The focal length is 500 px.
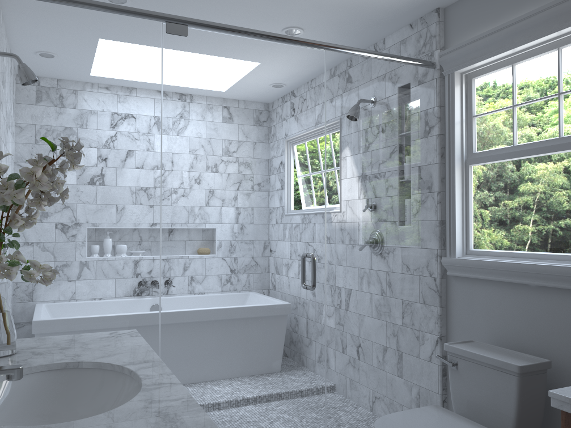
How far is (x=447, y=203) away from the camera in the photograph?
9.16 feet

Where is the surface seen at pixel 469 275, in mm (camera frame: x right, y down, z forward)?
(964, 320, 2631)

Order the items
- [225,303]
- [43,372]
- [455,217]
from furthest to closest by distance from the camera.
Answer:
[225,303], [455,217], [43,372]

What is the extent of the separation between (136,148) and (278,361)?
131 inches

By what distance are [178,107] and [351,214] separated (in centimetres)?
295

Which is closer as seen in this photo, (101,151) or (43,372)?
(43,372)

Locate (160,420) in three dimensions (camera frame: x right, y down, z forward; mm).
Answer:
(-266, 441, 1071)

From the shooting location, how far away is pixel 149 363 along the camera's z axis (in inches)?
60.4

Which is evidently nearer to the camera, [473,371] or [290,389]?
[473,371]

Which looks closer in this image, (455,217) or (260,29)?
(455,217)

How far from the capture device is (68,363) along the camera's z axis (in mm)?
1544

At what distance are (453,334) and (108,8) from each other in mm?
2360

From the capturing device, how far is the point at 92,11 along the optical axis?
607 cm

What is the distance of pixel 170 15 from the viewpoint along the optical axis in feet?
7.32

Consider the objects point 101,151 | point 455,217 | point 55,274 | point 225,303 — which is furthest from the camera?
point 101,151

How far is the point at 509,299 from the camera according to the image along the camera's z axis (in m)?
2.44

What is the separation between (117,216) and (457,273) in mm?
4604

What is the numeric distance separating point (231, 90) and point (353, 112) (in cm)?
191

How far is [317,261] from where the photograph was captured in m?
5.95

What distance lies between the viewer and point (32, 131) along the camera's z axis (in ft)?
21.2

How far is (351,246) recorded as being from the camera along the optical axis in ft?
19.0

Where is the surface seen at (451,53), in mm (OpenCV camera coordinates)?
(908, -880, 2752)

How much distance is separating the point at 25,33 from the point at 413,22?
5.15 metres
